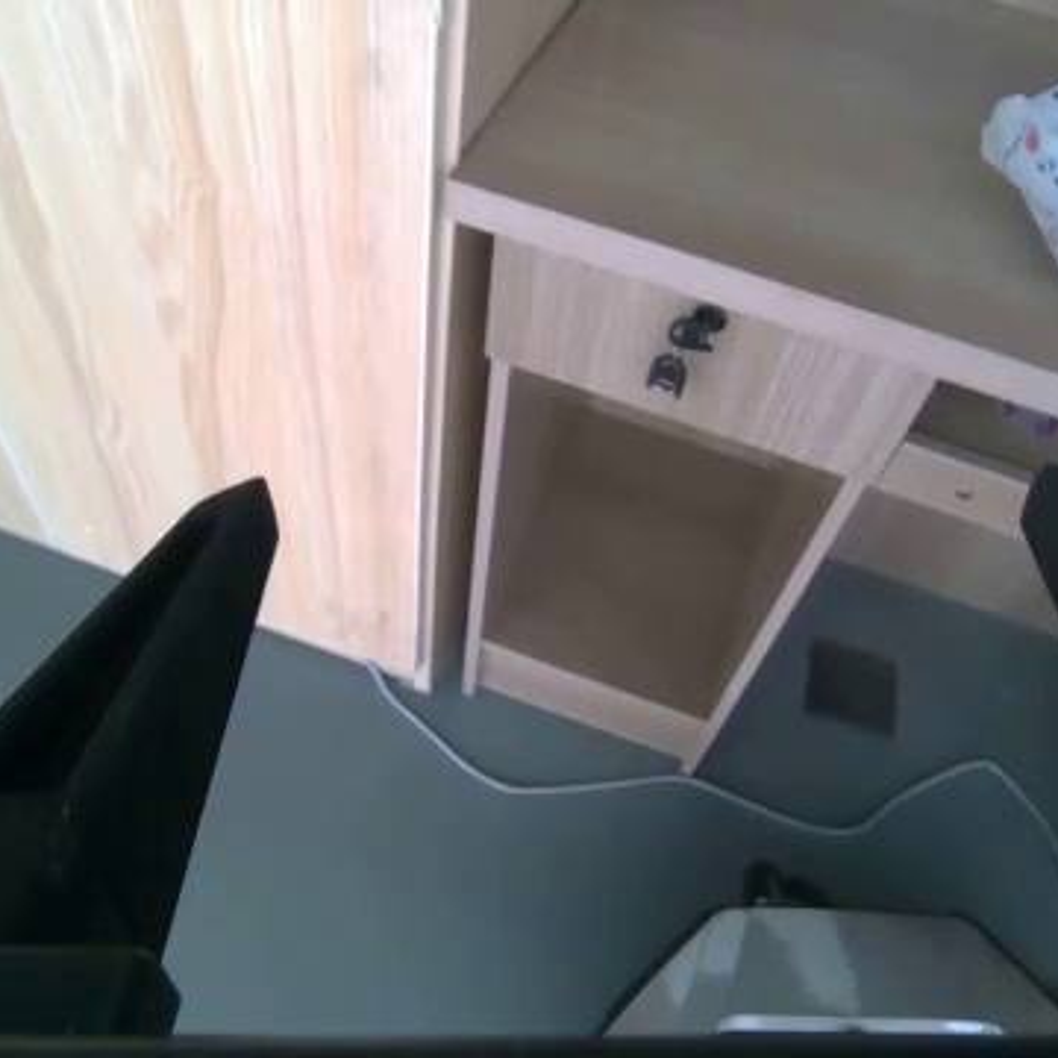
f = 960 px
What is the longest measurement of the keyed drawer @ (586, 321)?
26.1 cm
